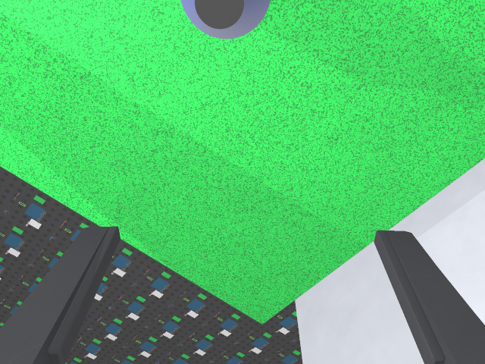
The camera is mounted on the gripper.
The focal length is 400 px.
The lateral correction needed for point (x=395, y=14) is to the right.
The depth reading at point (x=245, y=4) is 26.9 cm.
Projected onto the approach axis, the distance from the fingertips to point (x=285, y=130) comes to 40.1 cm.
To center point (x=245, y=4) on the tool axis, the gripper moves 0.3 cm left and 3.3 cm up.
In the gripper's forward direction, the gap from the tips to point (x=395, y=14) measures 40.0 cm.
